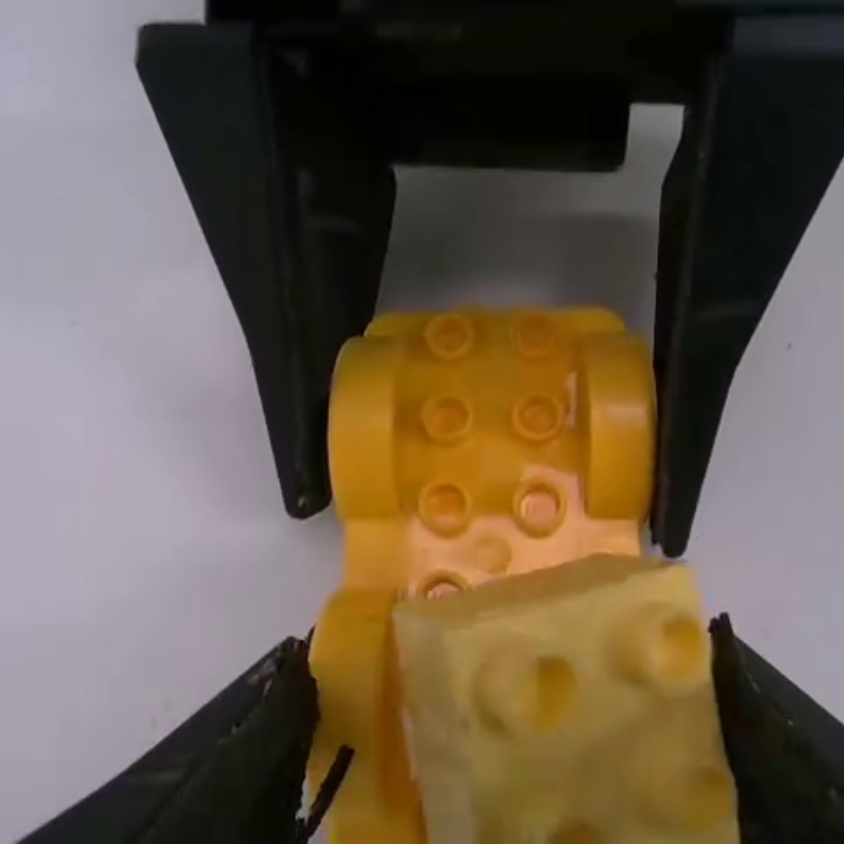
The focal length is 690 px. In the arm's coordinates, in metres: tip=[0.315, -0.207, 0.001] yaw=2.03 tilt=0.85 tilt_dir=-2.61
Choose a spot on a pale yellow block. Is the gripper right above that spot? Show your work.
Pale yellow block: pixel (565, 723)
Spot straight below the gripper: (495, 677)
Gap right in the picture ≈ 0.009 m
Gap up in the picture ≈ -0.006 m
Picture right, in the arm's axes = (cos(yaw), sin(yaw)) = (cos(2.03), sin(2.03)) = (-0.443, 0.896)
Picture up, in the arm's axes = (-sin(yaw), cos(yaw)) = (-0.896, -0.443)
Move = gap right × picture right + gap up × picture up = 0.009 × (-0.443, 0.896) + (-0.006) × (-0.896, -0.443) = (0.001, 0.011) m
New position = tip + move = (0.315, -0.207) + (0.001, 0.011) = (0.316, -0.196) m
Length of the move = √(0.001² + 0.011²) = 0.011 m
Lined up (within 0.02 m)? 0.011 < 0.02, so yes
